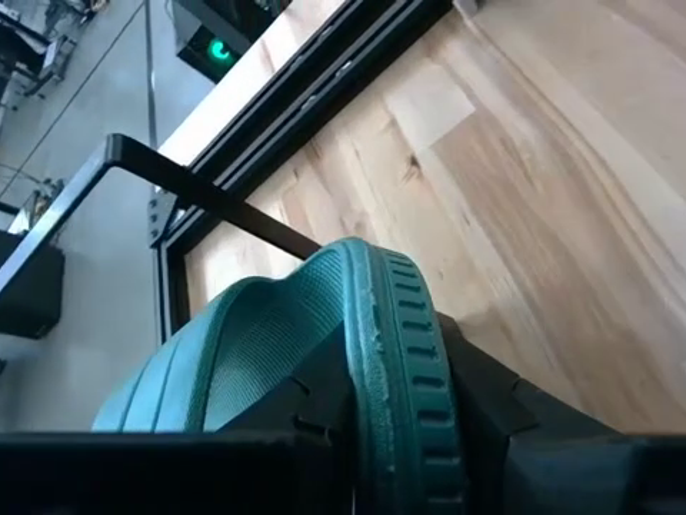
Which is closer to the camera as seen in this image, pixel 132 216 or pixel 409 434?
pixel 409 434

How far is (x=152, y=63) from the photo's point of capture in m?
3.508

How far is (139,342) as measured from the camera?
2256 millimetres

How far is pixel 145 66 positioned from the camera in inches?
142.85

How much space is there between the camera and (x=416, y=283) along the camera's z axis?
9.5cm

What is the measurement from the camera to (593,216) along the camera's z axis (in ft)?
0.687

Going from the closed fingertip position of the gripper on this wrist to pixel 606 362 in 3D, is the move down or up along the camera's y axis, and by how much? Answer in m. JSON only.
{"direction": "down", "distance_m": 0.023}

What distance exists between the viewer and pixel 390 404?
0.072 meters

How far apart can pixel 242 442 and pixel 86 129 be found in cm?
472.9

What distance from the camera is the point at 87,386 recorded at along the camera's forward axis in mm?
2442

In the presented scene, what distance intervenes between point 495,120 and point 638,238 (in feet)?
0.346

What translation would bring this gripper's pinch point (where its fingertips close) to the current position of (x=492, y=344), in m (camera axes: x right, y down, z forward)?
(0.059, 0.021, 0.111)

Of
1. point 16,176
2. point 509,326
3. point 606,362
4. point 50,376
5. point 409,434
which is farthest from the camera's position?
point 16,176

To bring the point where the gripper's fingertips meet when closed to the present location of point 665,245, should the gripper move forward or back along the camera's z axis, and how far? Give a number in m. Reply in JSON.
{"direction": "forward", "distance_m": 0.077}

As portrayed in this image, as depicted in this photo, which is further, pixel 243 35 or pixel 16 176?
pixel 16 176

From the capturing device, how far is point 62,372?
2.711m

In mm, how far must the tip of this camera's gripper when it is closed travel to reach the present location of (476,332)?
131

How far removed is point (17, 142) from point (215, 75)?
4056mm

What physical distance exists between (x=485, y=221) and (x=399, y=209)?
0.060 m

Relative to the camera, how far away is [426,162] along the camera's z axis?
0.937 feet

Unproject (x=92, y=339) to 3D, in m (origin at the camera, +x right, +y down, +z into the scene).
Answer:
(-1.397, 0.458, 2.596)

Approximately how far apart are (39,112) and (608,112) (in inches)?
235.41

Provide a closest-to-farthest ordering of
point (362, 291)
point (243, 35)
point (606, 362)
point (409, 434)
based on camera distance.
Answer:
point (409, 434) → point (362, 291) → point (606, 362) → point (243, 35)

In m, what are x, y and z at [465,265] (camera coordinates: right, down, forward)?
(0.065, 0.004, 0.244)

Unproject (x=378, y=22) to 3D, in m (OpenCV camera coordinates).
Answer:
(0.026, -0.172, 0.339)

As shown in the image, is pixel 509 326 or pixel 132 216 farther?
pixel 132 216

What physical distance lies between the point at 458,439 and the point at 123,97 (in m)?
4.256
